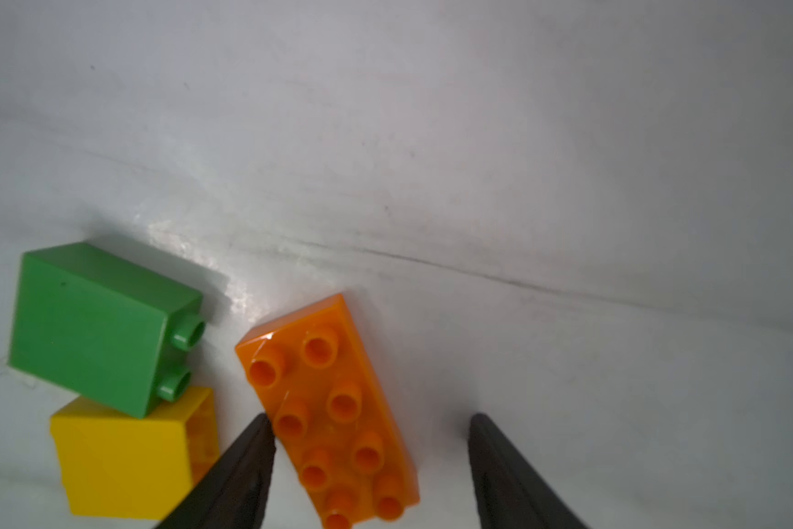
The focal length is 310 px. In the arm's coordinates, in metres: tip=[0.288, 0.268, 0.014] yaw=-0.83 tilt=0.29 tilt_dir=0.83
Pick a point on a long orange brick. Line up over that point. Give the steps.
Long orange brick: at (326, 413)
Where the gripper would land: (372, 438)
Gap right in the picture ≈ -0.013 m
Gap up in the picture ≈ 0.014 m
Picture right, in the arm's axes = (cos(yaw), sin(yaw)) = (cos(-0.83), sin(-0.83)) = (0.675, -0.738)
Picture up, in the arm's axes = (-sin(yaw), cos(yaw)) = (0.738, 0.675)
Move = gap right × picture right + gap up × picture up = -0.013 × (0.675, -0.738) + 0.014 × (0.738, 0.675) = (0.002, 0.019) m
Goal = tip + move = (0.288, 0.268) + (0.002, 0.019) = (0.290, 0.287) m
Length of the move = √(0.002² + 0.019²) = 0.019 m
Lined up before the move (within 0.02 m)? 0.019 < 0.02, so yes
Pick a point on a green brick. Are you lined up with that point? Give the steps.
Green brick: at (99, 327)
Where the gripper would land: (372, 438)
Gap right in the picture ≈ -0.070 m
Gap up in the picture ≈ 0.037 m
Picture right, in the arm's axes = (cos(yaw), sin(yaw)) = (cos(-0.83), sin(-0.83)) = (0.675, -0.738)
Picture up, in the arm's axes = (-sin(yaw), cos(yaw)) = (0.738, 0.675)
Move = gap right × picture right + gap up × picture up = -0.070 × (0.675, -0.738) + 0.037 × (0.738, 0.675) = (-0.020, 0.077) m
Goal = tip + move = (0.288, 0.268) + (-0.020, 0.077) = (0.268, 0.345) m
Length of the move = √((-0.020)² + 0.077²) = 0.080 m
Lined up (within 0.02 m)? 0.080 ≥ 0.02, so no
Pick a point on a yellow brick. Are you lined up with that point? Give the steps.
Yellow brick: at (127, 456)
Where the gripper would land: (372, 438)
Gap right in the picture ≈ -0.069 m
Gap up in the picture ≈ 0.001 m
Picture right, in the arm's axes = (cos(yaw), sin(yaw)) = (cos(-0.83), sin(-0.83)) = (0.675, -0.738)
Picture up, in the arm's axes = (-sin(yaw), cos(yaw)) = (0.738, 0.675)
Move = gap right × picture right + gap up × picture up = -0.069 × (0.675, -0.738) + 0.001 × (0.738, 0.675) = (-0.046, 0.052) m
Goal = tip + move = (0.288, 0.268) + (-0.046, 0.052) = (0.242, 0.320) m
Length of the move = √((-0.046)² + 0.052²) = 0.069 m
Lined up (within 0.02 m)? 0.069 ≥ 0.02, so no
